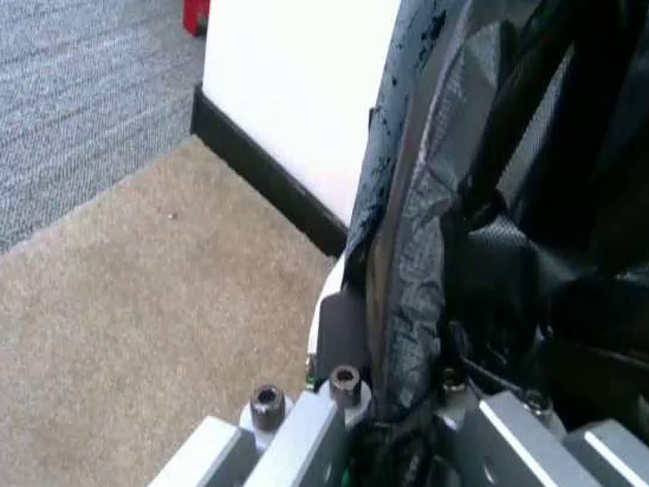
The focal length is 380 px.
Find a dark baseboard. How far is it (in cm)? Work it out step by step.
Location: (213, 127)
Endpoints: (253, 186), (276, 162)
Apparent size = √((276 − 253)² + (186 − 162)²) = 33 px
Physical size ≈ 4.9 cm
Distance = focal length × physical size ÷ apparent size = 380 × 4.9 ÷ 33 = 56.4 cm
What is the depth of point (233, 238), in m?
0.51
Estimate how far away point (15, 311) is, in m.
0.37
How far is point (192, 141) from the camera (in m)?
0.58
